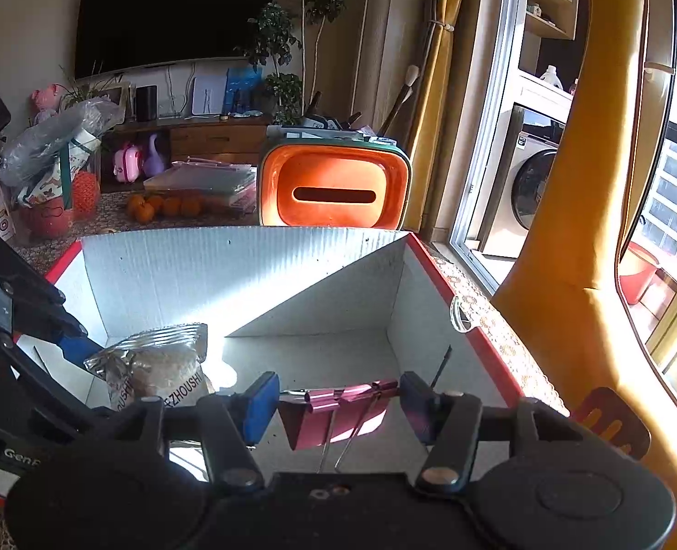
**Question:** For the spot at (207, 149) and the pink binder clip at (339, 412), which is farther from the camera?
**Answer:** The spot at (207, 149).

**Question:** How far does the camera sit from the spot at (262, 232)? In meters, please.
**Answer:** 0.252 m.

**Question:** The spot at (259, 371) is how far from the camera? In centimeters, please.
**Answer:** 26.7 cm.

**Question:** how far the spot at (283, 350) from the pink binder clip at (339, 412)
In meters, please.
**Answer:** 0.167 m.

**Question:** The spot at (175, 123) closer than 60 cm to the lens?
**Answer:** No.

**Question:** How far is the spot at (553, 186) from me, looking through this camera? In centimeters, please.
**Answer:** 46.0 cm.

